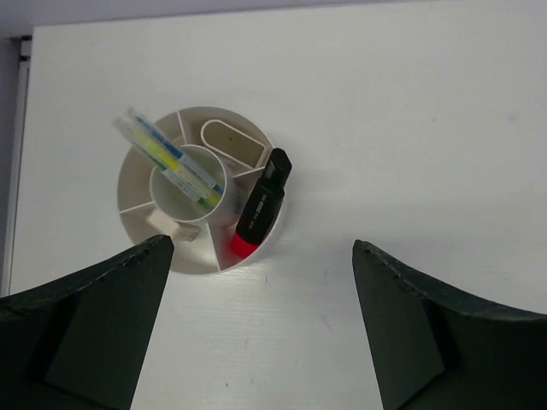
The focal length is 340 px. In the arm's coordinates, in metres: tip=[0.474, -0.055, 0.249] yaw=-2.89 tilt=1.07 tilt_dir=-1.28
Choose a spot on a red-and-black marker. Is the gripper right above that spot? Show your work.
Red-and-black marker: at (261, 205)
Where the gripper would land: (281, 261)
Error right in the image ~ -0.012 m
Error up in the image ~ 0.041 m
Image right, in the arm's axes = (cos(yaw), sin(yaw)) = (cos(-2.89), sin(-2.89)) = (-0.969, -0.249)
Image up, in the arm's axes = (-sin(yaw), cos(yaw)) = (0.249, -0.969)
Move = error right * image right + error up * image up = -0.012 * (-0.969, -0.249) + 0.041 * (0.249, -0.969) = (0.022, -0.037) m
New position = tip + move = (0.474, -0.055) + (0.022, -0.037) = (0.496, -0.092) m
Length of the move = sqrt(0.022**2 + (-0.037)**2) = 0.043 m
Lined up (within 0.02 m)? 0.043 >= 0.02, so no
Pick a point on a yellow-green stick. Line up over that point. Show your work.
Yellow-green stick: at (171, 162)
Where the gripper would land: (281, 261)
Error right in the image ~ -0.080 m
Error up in the image ~ 0.070 m
Image right, in the arm's axes = (cos(yaw), sin(yaw)) = (cos(-2.89), sin(-2.89)) = (-0.969, -0.249)
Image up, in the arm's axes = (-sin(yaw), cos(yaw)) = (0.249, -0.969)
Move = error right * image right + error up * image up = -0.080 * (-0.969, -0.249) + 0.070 * (0.249, -0.969) = (0.095, -0.048) m
New position = tip + move = (0.474, -0.055) + (0.095, -0.048) = (0.569, -0.103) m
Length of the move = sqrt(0.095**2 + (-0.048)**2) = 0.106 m
Lined up already (within 0.02 m)? 0.106 >= 0.02, so no
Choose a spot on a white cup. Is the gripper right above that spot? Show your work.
White cup: at (132, 192)
Where the gripper would land: (281, 261)
Error right in the image ~ -0.130 m
Error up in the image ~ 0.057 m
Image right, in the arm's axes = (cos(yaw), sin(yaw)) = (cos(-2.89), sin(-2.89)) = (-0.969, -0.249)
Image up, in the arm's axes = (-sin(yaw), cos(yaw)) = (0.249, -0.969)
Move = error right * image right + error up * image up = -0.130 * (-0.969, -0.249) + 0.057 * (0.249, -0.969) = (0.140, -0.023) m
New position = tip + move = (0.474, -0.055) + (0.140, -0.023) = (0.614, -0.078) m
Length of the move = sqrt(0.140**2 + (-0.023)**2) = 0.142 m
Lined up (within 0.02 m)? 0.142 >= 0.02, so no
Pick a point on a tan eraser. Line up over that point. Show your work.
Tan eraser: at (232, 141)
Where the gripper would land: (281, 261)
Error right in the image ~ -0.043 m
Error up in the image ~ 0.107 m
Image right, in the arm's axes = (cos(yaw), sin(yaw)) = (cos(-2.89), sin(-2.89)) = (-0.969, -0.249)
Image up, in the arm's axes = (-sin(yaw), cos(yaw)) = (0.249, -0.969)
Move = error right * image right + error up * image up = -0.043 * (-0.969, -0.249) + 0.107 * (0.249, -0.969) = (0.068, -0.093) m
New position = tip + move = (0.474, -0.055) + (0.068, -0.093) = (0.542, -0.148) m
Length of the move = sqrt(0.068**2 + (-0.093)**2) = 0.115 m
Lined up already (within 0.02 m)? 0.115 >= 0.02, so no
